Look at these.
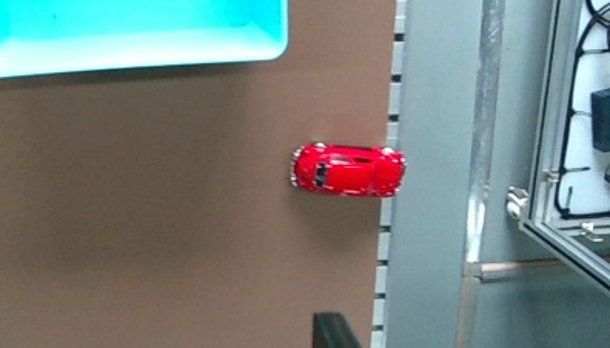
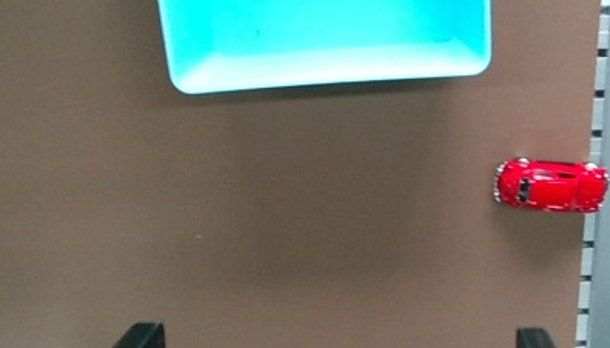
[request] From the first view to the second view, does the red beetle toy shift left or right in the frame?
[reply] Right.
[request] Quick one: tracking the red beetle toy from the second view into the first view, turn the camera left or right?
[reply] Left.
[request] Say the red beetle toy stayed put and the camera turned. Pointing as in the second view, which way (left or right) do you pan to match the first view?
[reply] Right.
